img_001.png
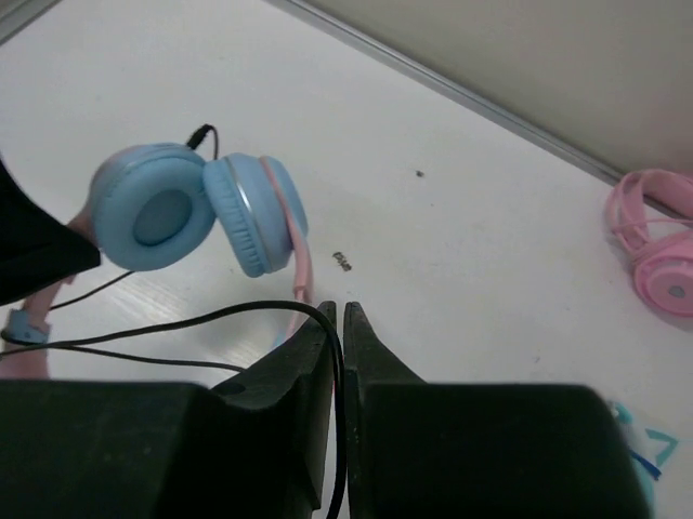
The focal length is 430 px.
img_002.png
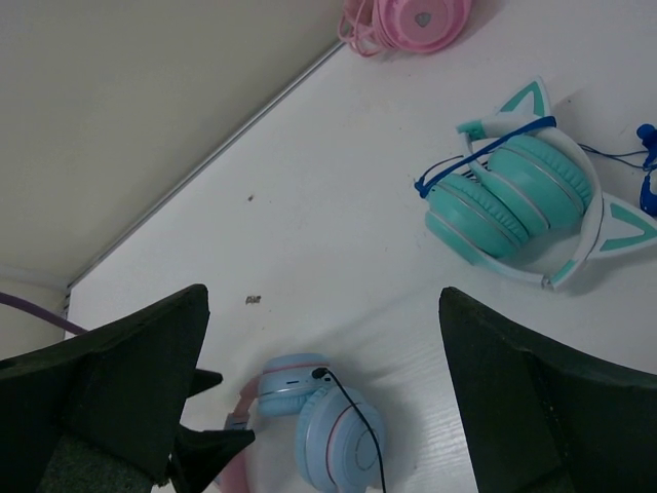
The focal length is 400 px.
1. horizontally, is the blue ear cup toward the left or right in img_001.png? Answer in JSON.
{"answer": "left"}
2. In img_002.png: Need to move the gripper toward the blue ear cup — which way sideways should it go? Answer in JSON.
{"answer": "right"}
